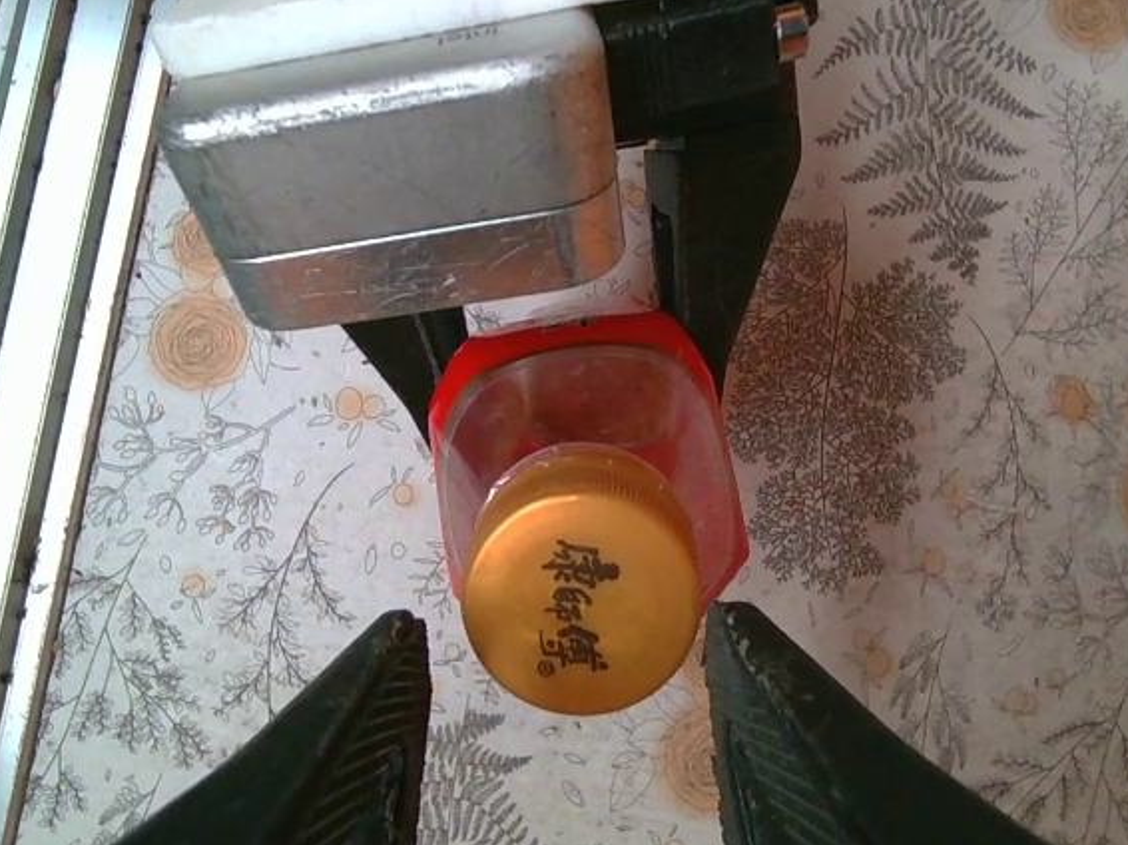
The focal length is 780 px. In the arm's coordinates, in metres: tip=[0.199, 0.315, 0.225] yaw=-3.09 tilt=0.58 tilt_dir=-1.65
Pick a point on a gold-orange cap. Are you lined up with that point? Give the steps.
Gold-orange cap: at (580, 584)
Where the gripper would land: (567, 641)
Error right in the image ~ 0.001 m
Error up in the image ~ 0.008 m
Image right, in the arm's axes = (cos(yaw), sin(yaw)) = (cos(-3.09), sin(-3.09)) = (-0.999, -0.052)
Image up, in the arm's axes = (-sin(yaw), cos(yaw)) = (0.052, -0.999)
Move = error right * image right + error up * image up = 0.001 * (-0.999, -0.052) + 0.008 * (0.052, -0.999) = (-0.001, -0.008) m
Goal = tip + move = (0.199, 0.315) + (-0.001, -0.008) = (0.198, 0.307) m
Length of the move = sqrt((-0.001)**2 + (-0.008)**2) = 0.008 m
Lined up (within 0.02 m)? 0.008 < 0.02, so yes
